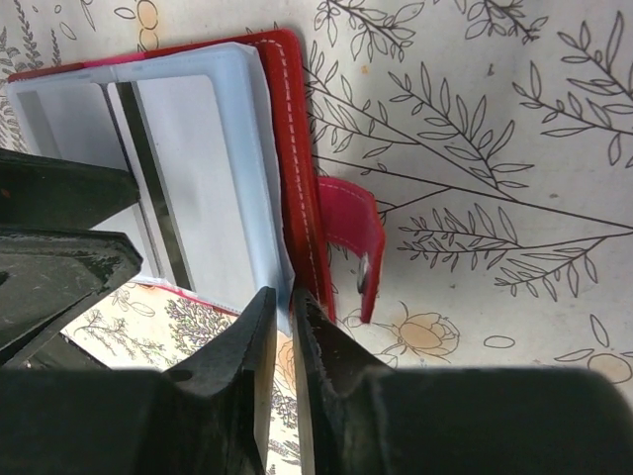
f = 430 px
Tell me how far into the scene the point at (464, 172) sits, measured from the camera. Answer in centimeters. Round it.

11 centimeters

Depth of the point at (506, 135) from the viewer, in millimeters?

101 millimeters

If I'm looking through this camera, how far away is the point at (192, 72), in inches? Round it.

5 inches

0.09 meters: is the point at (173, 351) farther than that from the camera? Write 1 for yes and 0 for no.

1

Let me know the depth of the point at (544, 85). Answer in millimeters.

93 millimeters

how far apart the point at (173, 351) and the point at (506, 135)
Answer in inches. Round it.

8 inches

